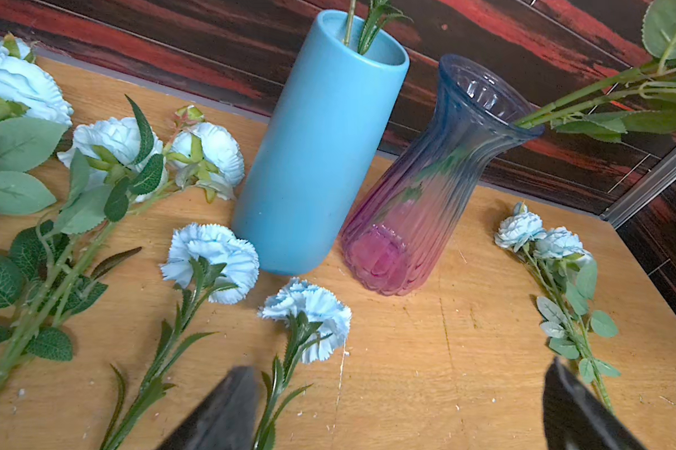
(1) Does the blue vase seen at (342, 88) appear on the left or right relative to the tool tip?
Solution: left
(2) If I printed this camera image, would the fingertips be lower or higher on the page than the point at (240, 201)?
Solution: lower
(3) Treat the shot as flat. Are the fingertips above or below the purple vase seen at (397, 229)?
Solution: below
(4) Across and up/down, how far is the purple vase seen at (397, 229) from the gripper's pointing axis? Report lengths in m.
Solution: 0.007 m to the right, 0.115 m down
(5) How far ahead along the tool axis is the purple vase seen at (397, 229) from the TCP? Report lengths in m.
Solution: 0.224 m
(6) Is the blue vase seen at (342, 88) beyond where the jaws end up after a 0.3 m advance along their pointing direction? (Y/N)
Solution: N
